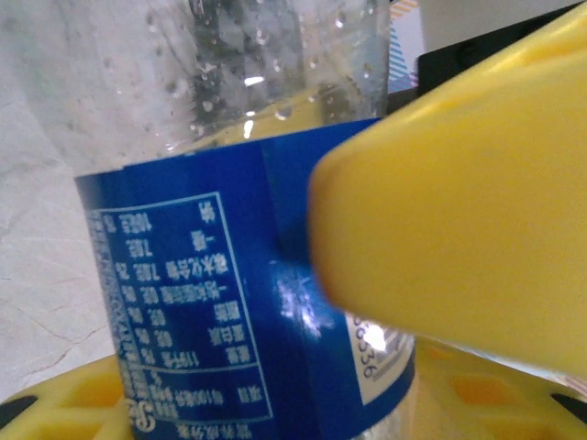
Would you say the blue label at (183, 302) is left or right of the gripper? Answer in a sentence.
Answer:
With respect to the fingers, the blue label at (183, 302) is located on the left.
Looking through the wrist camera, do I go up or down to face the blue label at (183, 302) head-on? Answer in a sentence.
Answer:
In the gripper's camera frame, the direction toward the blue label at (183, 302) is up.
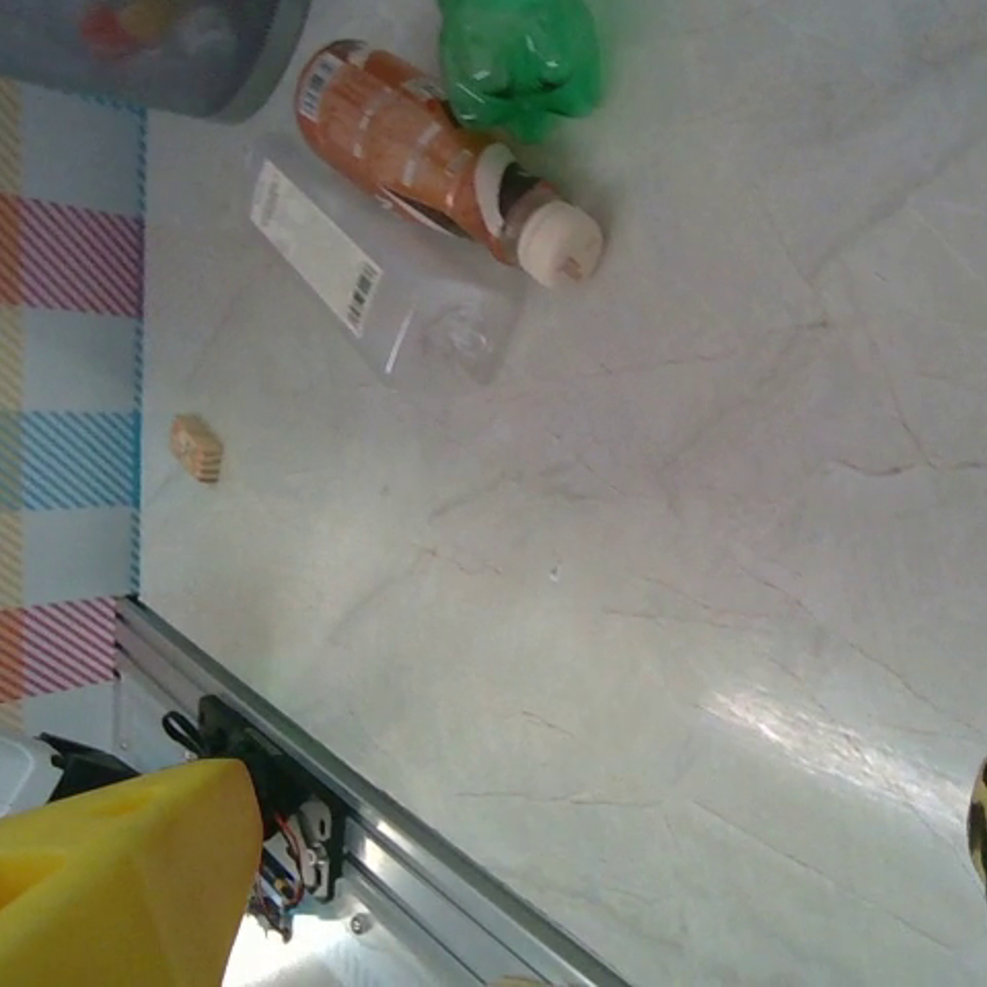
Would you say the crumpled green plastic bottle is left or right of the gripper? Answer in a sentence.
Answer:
With respect to the fingers, the crumpled green plastic bottle is located on the left.
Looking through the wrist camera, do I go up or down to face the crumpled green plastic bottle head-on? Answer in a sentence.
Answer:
In the gripper's camera frame, the direction toward the crumpled green plastic bottle is up.
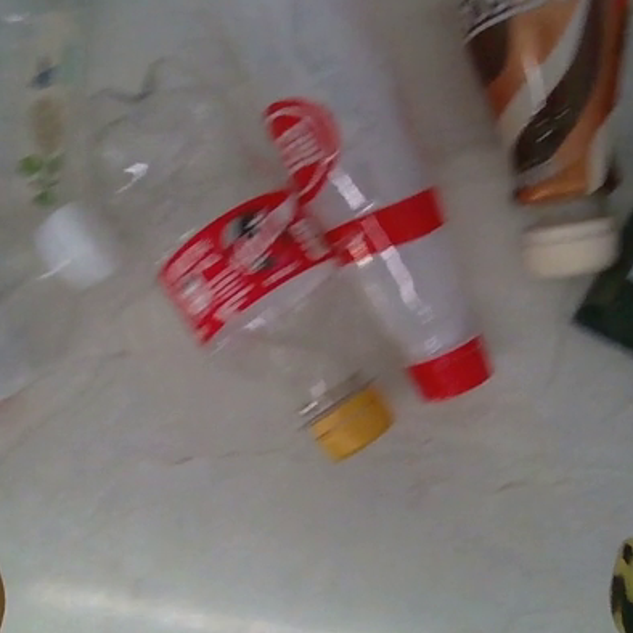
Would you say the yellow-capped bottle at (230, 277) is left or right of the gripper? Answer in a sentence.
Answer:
With respect to the fingers, the yellow-capped bottle at (230, 277) is located on the left.
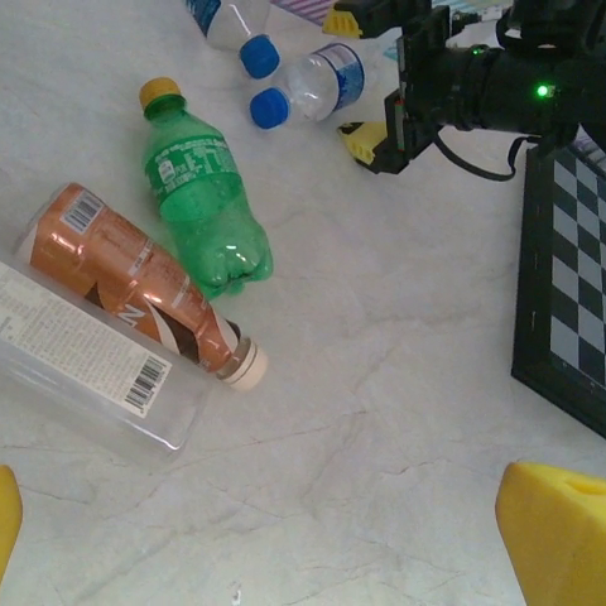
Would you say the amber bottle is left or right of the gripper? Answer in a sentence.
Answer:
With respect to the fingers, the amber bottle is located on the left.
